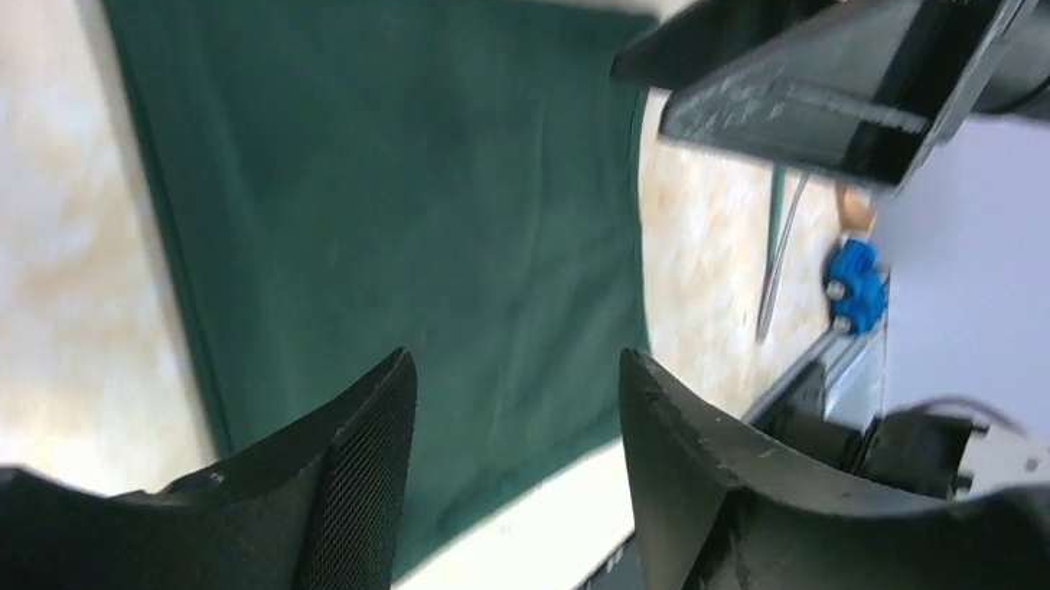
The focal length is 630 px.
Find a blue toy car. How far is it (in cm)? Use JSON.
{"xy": [857, 295], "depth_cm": 58.3}
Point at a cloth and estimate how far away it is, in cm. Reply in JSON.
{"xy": [387, 129], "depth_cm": 23.7}
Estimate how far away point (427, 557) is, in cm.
28.6
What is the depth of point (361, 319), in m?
0.242
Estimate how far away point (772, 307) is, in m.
0.515
